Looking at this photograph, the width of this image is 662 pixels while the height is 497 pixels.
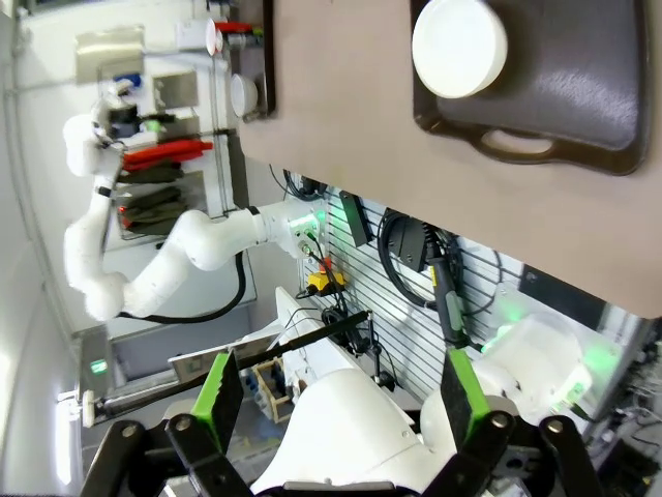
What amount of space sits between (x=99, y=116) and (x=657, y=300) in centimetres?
110.0

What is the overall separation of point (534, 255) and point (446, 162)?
0.530ft

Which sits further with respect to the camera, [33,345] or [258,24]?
[33,345]

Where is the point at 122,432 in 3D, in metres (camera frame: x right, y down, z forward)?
(-0.065, 0.054, 0.093)

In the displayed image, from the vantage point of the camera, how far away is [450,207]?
0.47 metres

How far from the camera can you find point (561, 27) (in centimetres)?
25.8

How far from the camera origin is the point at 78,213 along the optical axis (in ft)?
11.43

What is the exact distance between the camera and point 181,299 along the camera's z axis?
15.302 feet

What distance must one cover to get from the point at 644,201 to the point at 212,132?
13.817ft

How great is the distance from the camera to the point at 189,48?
323.3 centimetres

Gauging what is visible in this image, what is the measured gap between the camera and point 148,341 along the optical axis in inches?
186.53

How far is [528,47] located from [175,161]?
4.19 meters

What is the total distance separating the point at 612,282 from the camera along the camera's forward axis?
290mm

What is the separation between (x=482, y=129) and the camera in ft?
1.25

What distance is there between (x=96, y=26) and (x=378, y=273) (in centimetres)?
380.3

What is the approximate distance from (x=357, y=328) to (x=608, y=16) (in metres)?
0.96

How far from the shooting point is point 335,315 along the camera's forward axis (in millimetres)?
1082

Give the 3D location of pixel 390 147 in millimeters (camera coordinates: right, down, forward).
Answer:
(80, -162, 535)

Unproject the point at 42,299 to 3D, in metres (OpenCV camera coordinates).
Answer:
(-3.415, 0.499, 3.397)

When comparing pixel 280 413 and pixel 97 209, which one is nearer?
pixel 97 209

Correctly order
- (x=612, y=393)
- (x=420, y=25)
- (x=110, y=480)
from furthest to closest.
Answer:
(x=612, y=393)
(x=420, y=25)
(x=110, y=480)

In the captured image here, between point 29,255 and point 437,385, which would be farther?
point 29,255

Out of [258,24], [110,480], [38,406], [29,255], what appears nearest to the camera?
[110,480]
